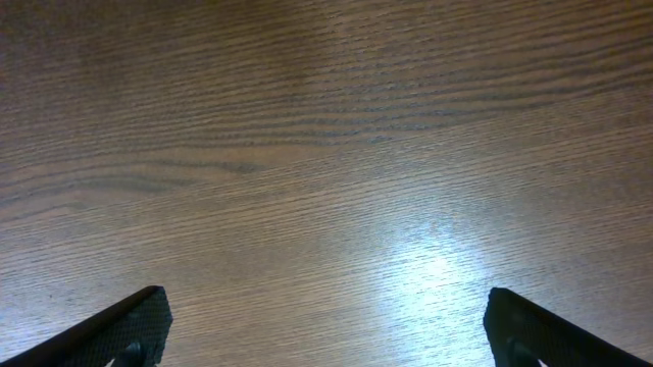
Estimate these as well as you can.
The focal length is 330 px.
[request] Let me know the depth of point x=172, y=69. [centimetres]
[reply] 16.6 centimeters.
[request] Which is farther from the spot the photo was taken from, point x=382, y=44 or point x=569, y=341?
[reply] Point x=382, y=44.
[request] Compare the depth of point x=291, y=213 and point x=513, y=301; which is closer to the camera?
[reply] Point x=513, y=301.
[request] What's the distance between point x=569, y=341 and point x=172, y=69 (centimetres)?
[reply] 18.3 centimeters.
